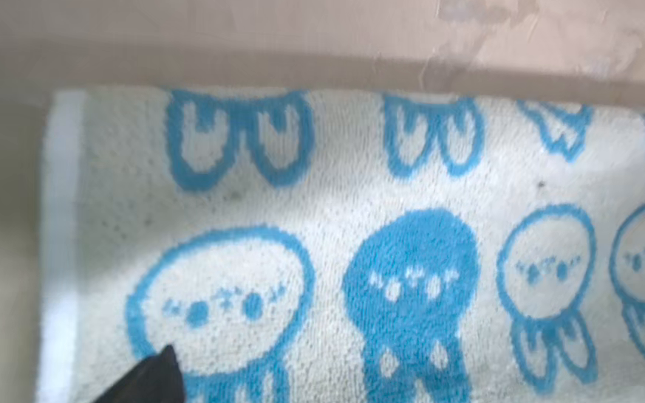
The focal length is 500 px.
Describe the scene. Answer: A pale, fuzzy cloth with simple cartoon figures lies on a light surface. The figures have round heads and small faces, and some are cut off by the cloth's edge or the frame. A dark object pokes in at the bottom left.
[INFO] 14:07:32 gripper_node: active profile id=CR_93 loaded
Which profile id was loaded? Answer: CR_93
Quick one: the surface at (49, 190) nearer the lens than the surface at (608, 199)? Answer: yes
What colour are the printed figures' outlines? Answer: The outlines are blue.
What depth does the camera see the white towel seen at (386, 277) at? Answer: 6.8 inches
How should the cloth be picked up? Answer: Pinch a small fold near its edge and lift it gently.
